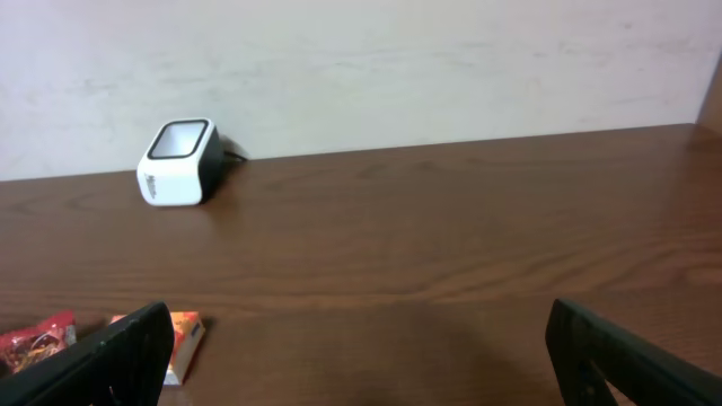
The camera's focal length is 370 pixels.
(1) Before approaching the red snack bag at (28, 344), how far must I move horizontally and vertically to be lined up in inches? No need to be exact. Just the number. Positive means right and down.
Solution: -10, 5
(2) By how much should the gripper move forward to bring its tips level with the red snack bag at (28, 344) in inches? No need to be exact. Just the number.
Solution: 5
